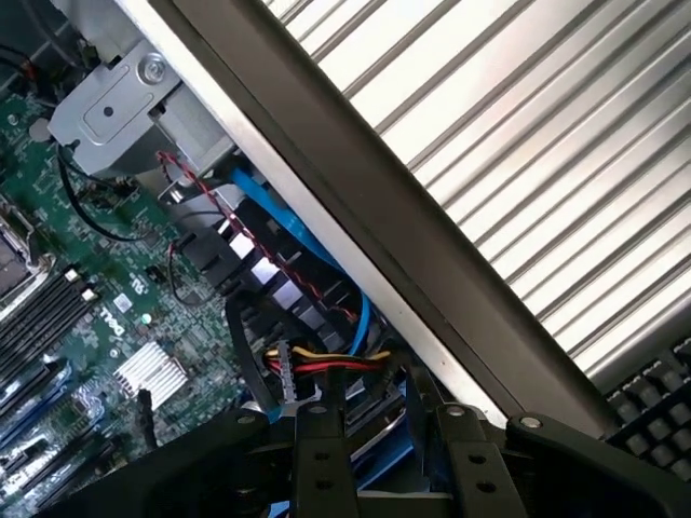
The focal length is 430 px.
the surface at (364, 354) distance to camera: 244 mm
camera-to-surface at (604, 453) distance: 90 mm
greater camera distance (the surface at (272, 280), the surface at (393, 180)): the surface at (272, 280)
the surface at (273, 467) range from camera: 99 mm
camera-to-surface at (175, 132) distance: 255 mm
the surface at (83, 398) depth: 355 mm
estimated 3D distance, the surface at (604, 453) to the surface at (393, 180): 122 mm
